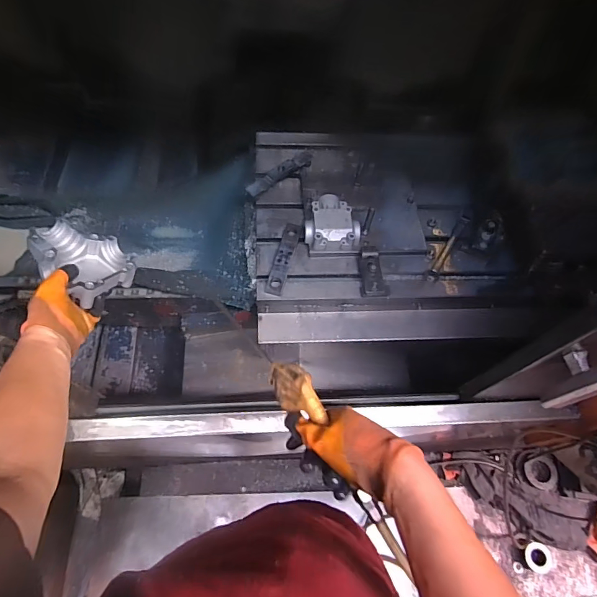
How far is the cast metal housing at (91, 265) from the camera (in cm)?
66.4
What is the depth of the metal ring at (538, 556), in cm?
133.0
